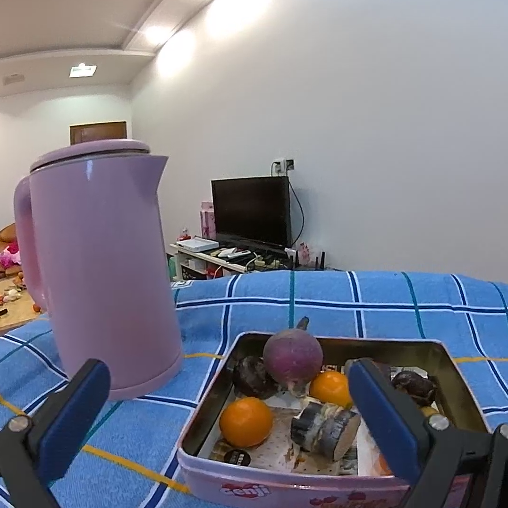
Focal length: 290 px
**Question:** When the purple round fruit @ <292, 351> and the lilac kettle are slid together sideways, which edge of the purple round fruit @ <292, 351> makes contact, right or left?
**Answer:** left

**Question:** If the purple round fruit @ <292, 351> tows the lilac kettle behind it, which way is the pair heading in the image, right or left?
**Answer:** right

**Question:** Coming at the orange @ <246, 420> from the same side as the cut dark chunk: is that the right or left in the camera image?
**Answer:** right

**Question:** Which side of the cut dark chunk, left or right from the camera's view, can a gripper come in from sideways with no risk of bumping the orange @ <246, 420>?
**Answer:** right

